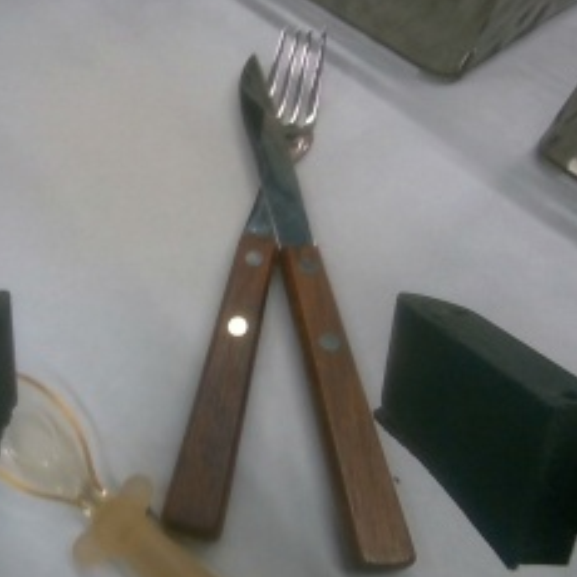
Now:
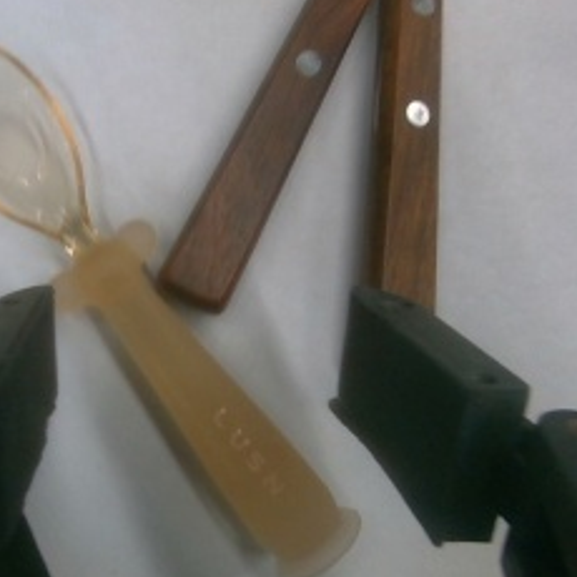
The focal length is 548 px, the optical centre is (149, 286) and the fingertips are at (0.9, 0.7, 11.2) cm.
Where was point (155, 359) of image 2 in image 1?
out of view
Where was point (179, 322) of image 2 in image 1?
[188, 557]
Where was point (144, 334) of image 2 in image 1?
[159, 574]
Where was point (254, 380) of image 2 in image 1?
out of view
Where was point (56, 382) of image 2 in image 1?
out of view
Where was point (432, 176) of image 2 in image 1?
[356, 386]
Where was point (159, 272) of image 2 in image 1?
[161, 513]
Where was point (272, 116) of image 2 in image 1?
[220, 371]
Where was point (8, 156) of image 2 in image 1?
[31, 447]
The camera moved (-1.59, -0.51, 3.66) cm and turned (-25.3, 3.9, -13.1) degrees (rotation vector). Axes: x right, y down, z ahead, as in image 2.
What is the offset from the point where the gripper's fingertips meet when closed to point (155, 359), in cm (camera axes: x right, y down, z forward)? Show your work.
In image 1: out of view, so can't triangulate
Estimated depth ≈ 12.0 cm
Right of the camera = (x − centre x) × depth ÷ focal length = (155 − 149) × 12.0 ÷ 548 = 0.1 cm
Down from the camera = (y − centre y) × depth ÷ focal length = (359 − 286) × 12.0 ÷ 548 = 1.6 cm
Offset = (right, down, depth) − fingertips = (0.1, 1.6, 12.0) − (0.9, 0.7, 11.2) = (-0.8, 0.9, 0.8) cm
Between the fingers? maybe
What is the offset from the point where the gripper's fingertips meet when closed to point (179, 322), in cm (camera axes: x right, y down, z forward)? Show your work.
In image 1: (188, 557)
Lens distortion: small
Corrected for the turn = (188, 557) rotated by (25.3, -3.9, 13.1) degrees = (118, 295)
Shift in x = 118 − 179 = -61 px
Pixels from centre = 118 − 149 = -31 px
Depth = (focal length × move right − pixels from centre × move ahead) ÷ shift = (548 × (-1.59) − (-31) × 3.66) ÷ (-61) = (-871.32 − (-113.46)) ÷ (-61) = -757.86 ÷ (-61) = 12.4 cm
Right of the camera = (x − centre x) × depth ÷ focal length = (179 − 149) × 12.4 ÷ 548 = 0.7 cm
Down from the camera = (y − centre y) × depth ÷ focal length = (322 − 286) × 12.4 ÷ 548 = 0.8 cm
Offset = (right, down, depth) − fingertips = (0.7, 0.8, 12.4) − (0.9, 0.7, 11.2) = (-0.2, 0.1, 1.2) cm
Between the fingers? maybe
